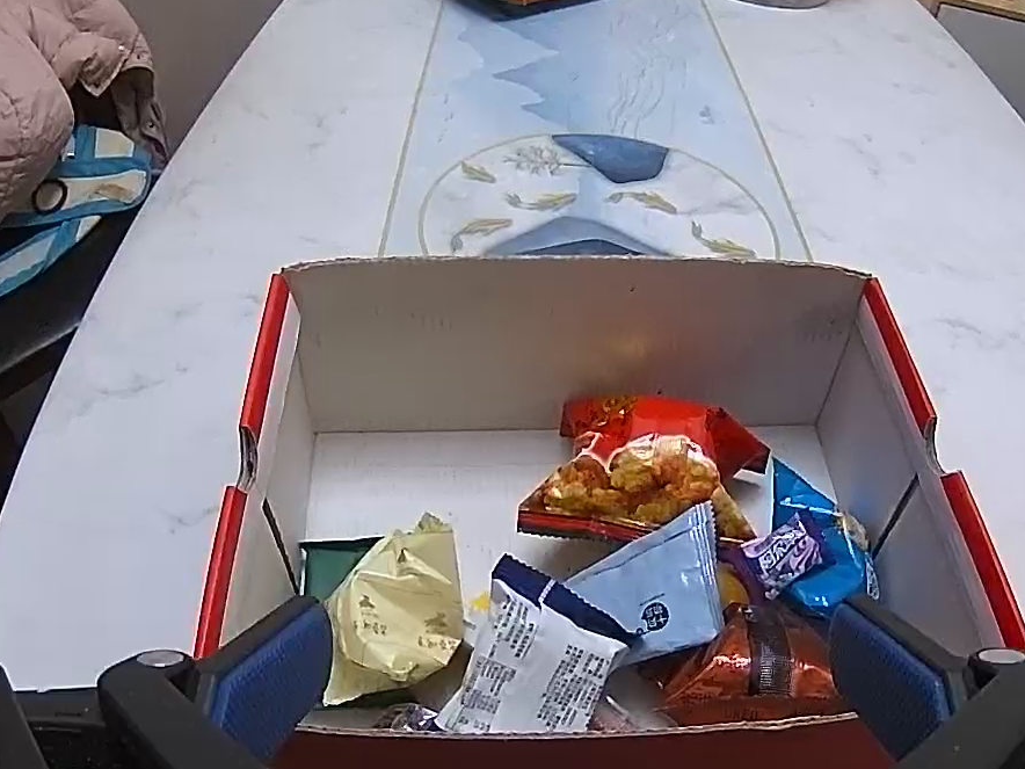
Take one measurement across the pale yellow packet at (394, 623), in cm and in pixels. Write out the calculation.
Physical span: about 6.5 cm
Endpoints: (394, 530), (394, 691)
Span in the image = 691 - 530 = 161 px
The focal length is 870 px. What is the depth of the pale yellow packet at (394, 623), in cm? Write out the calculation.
Distance from the camera = focal length * physical span / span in the image = 870 * 6.5 / 161 = 35.1 cm
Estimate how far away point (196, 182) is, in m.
0.608
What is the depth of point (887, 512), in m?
0.384
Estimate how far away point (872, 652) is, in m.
0.118
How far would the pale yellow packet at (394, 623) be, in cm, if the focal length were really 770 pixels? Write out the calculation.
Distance from the camera = focal length * physical span / span in the image = 770 * 6.5 / 161 = 31.1 cm
